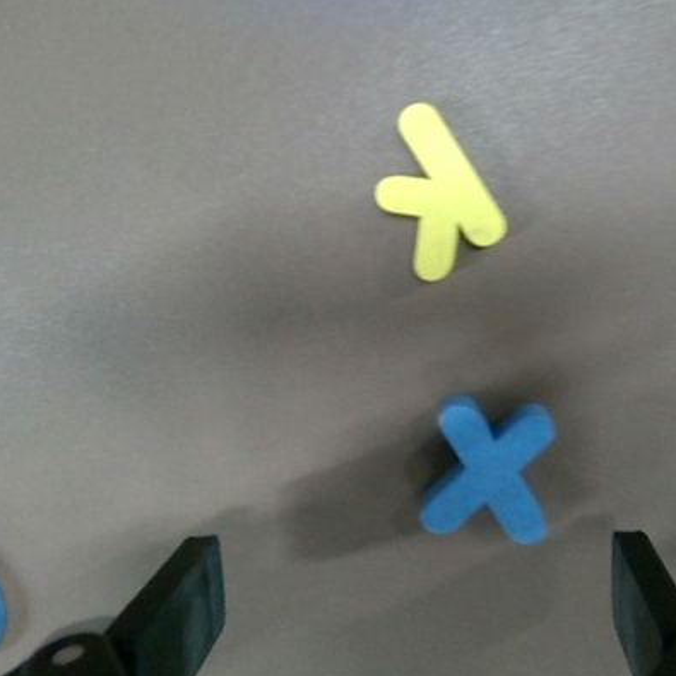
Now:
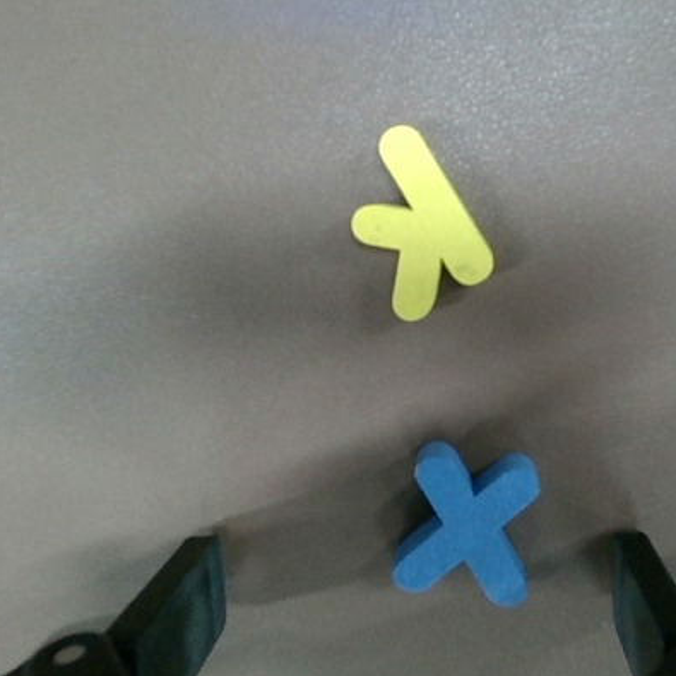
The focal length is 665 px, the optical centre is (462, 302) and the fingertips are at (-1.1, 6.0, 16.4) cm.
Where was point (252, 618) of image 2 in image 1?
[285, 577]
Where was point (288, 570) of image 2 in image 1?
[319, 524]
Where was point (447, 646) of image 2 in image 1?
[472, 585]
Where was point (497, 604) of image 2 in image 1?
[517, 543]
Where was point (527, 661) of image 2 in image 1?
[547, 597]
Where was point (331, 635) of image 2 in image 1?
[363, 581]
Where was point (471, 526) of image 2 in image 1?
[492, 470]
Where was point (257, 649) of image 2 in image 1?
[288, 611]
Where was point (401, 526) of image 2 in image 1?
[427, 473]
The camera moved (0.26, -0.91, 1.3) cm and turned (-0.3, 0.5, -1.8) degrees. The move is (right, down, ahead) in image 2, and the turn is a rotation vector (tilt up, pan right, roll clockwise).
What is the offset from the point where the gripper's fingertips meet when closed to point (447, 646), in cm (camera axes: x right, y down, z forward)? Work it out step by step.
Match in image 1: (472, 585)
Lens distortion: small
Corrected for the turn = (472, 585) rotated by (0.3, -0.5, 1.8) degrees = (457, 581)
Disparity in y = 581 - 646 = -65 px
Pixels from centre = 581 - 302 = 279 px
Depth = (focal length * move down - pixels from centre * move ahead) / disparity = (665 * (-0.91) - 279 * 1.3) / (-65) = (-605.15 - 362.7) / (-65) = -967.85 / (-65) = 14.9 cm
Right of the camera = (x - centre x) * depth / focal length = (447 - 462) * 14.9 / 665 = -0.3 cm
Down from the camera = (y - centre y) * depth / focal length = (646 - 302) * 14.9 / 665 = 7.7 cm
From the fingertips = (right, down, depth) - fingertips = (-0.3, 7.7, 14.9) - (-1.1, 6.0, 16.4) = (0.8, 1.7, -1.5) cm
Between the fingers? maybe
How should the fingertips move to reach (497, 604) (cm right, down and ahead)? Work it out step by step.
Match in image 1: (517, 543)
Lens distortion: small
Corrected for the turn = (517, 543) rotated by (0.3, -0.5, 1.8) degrees = (504, 540)
Disparity in y = 540 - 604 = -64 px
Pixels from centre = 540 - 302 = 238 px
Depth = (focal length * move down - pixels from centre * move ahead) / disparity = (665 * (-0.91) - 238 * 1.3) / (-64) = (-605.15 - 309.4) / (-64) = -914.55 / (-64) = 14.3 cm
Right of the camera = (x - centre x) * depth / focal length = (497 - 462) * 14.3 / 665 = 0.8 cm
Down from the camera = (y - centre y) * depth / focal length = (604 - 302) * 14.3 / 665 = 6.5 cm
From the fingertips = (right, down, depth) - fingertips = (0.8, 6.5, 14.3) - (-1.1, 6.0, 16.4) = (1.9, 0.5, -2.1) cm
Between the fingers? yes
